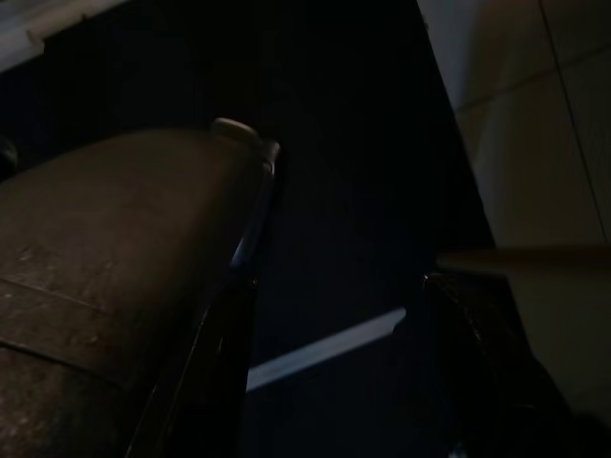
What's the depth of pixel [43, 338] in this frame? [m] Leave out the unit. 0.081
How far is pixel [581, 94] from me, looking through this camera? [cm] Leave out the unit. 85.4
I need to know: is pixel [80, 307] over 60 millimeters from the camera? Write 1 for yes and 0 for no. 1
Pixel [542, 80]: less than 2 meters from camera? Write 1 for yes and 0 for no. 1
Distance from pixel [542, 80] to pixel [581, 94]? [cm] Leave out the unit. 9.1
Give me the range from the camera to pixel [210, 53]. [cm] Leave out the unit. 55.3
